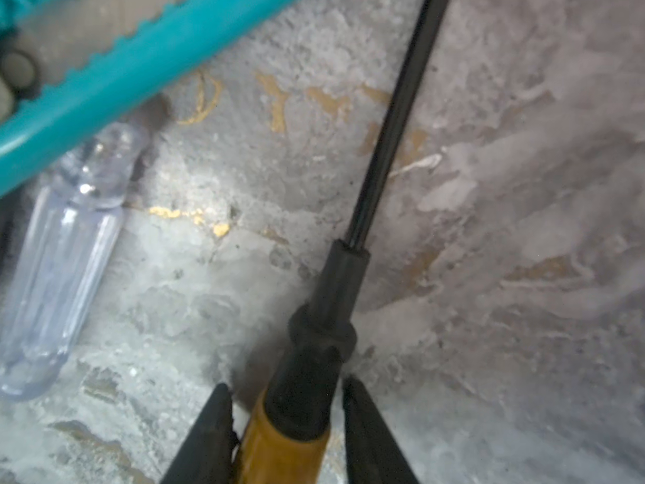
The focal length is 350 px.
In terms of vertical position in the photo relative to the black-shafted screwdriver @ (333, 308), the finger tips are further down.
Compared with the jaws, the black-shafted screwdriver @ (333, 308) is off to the right.
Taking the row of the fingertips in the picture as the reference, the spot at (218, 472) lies below it.
